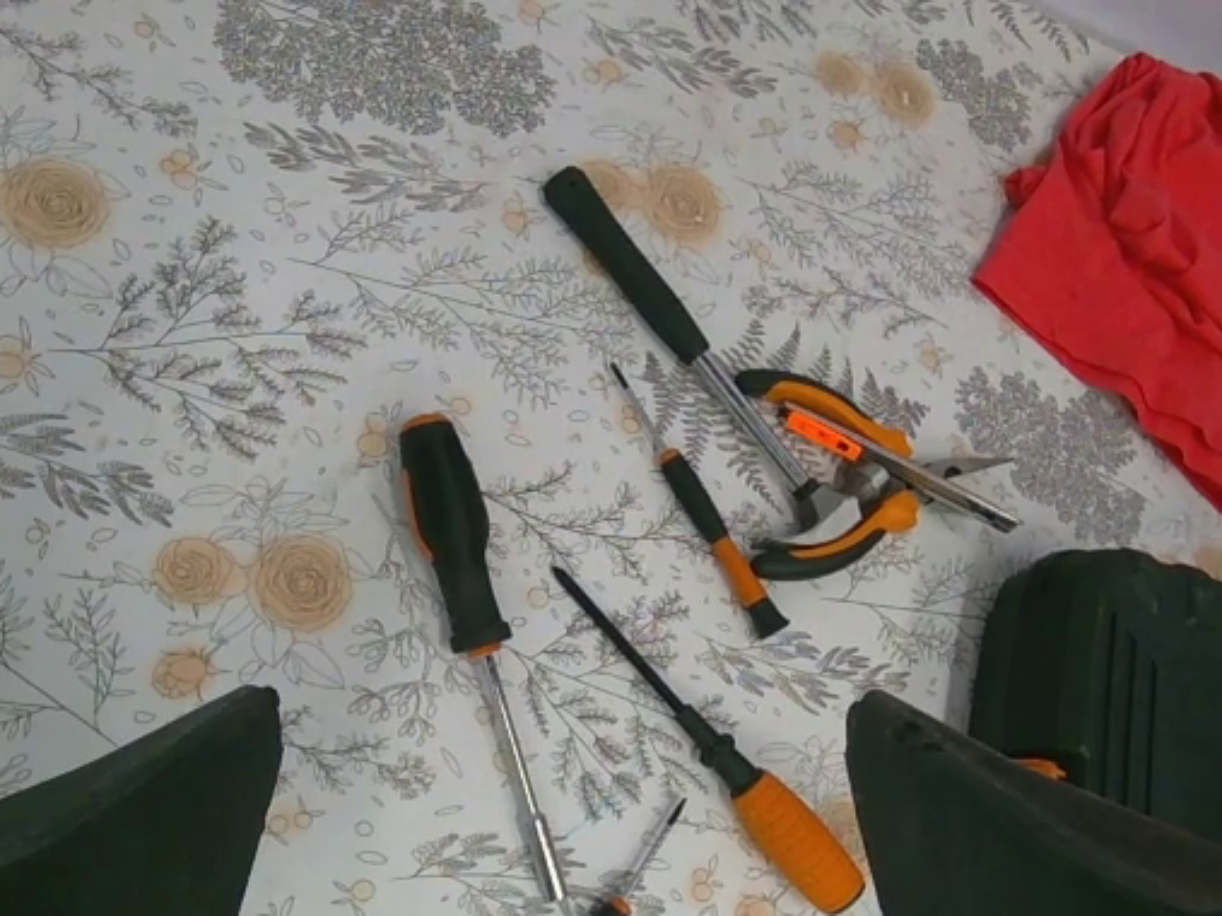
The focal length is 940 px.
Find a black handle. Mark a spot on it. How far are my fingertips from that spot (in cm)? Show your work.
Where the fingertips would meet: at (557, 708), depth ~ 14.9 cm
Black handle: at (572, 198), depth ~ 42.6 cm
Forward = object depth - fingertip depth = 42.6 - 14.9 = 27.7 cm
Right of the fingertips ~ 0.0 cm
Down from the fingertips ~ -19.8 cm
Straight-line distance = sqrt(forward**2 + right**2 + down**2) = sqrt(27.7**2 + 0.0**2 + (-19.8)**2) = 34.0 cm
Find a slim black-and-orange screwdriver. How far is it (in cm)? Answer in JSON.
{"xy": [782, 825], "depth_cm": 38.2}
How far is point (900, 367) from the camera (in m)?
0.480
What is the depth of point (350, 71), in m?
0.419
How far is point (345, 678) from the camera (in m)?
0.363
